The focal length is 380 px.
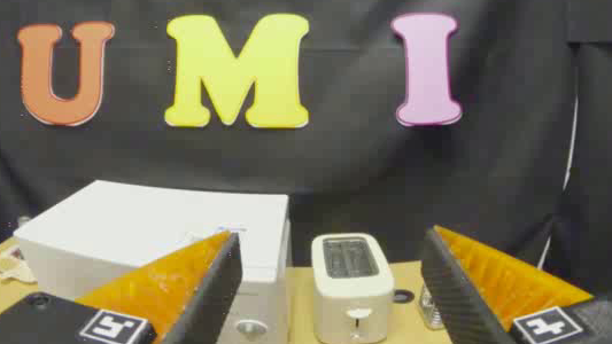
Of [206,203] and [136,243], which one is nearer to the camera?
[136,243]

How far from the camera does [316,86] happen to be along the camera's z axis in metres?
0.875

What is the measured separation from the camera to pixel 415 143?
90.7 centimetres

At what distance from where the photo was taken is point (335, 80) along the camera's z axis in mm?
868

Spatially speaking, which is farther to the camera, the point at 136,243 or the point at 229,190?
the point at 229,190

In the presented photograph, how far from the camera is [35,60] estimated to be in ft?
2.476

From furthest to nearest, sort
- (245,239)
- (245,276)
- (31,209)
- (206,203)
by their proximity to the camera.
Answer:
(31,209)
(206,203)
(245,239)
(245,276)

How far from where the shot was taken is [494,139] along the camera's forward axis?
89.2 centimetres

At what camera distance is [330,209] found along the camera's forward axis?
0.965m

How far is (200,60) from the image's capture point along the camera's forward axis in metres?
0.850

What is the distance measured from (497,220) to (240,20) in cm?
95.3

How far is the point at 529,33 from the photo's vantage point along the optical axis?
0.791m

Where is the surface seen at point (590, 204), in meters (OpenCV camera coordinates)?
(0.779, 0.158, 0.796)

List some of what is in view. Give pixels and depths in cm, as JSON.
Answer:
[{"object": "white microwave oven", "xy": [157, 240], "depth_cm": 51.4}, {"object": "white toaster", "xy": [350, 289], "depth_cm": 55.3}]

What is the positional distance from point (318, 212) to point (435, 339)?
0.491 metres

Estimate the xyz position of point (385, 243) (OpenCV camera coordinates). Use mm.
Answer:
(215, 234, 992)

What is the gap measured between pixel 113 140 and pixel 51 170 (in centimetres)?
22.8

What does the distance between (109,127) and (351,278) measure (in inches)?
27.42
